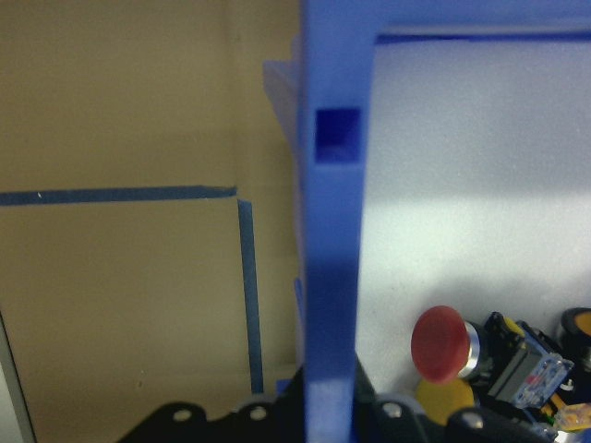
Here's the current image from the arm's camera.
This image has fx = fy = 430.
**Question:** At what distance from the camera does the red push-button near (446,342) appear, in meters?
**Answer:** The depth is 0.20 m.

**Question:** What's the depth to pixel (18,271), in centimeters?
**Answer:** I'd say 31 cm.

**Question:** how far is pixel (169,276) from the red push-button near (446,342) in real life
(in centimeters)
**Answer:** About 21 cm.

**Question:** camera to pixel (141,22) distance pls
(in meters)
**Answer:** About 0.27 m.

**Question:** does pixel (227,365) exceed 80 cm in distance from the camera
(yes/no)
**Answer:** No

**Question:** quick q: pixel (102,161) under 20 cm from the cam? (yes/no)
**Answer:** No

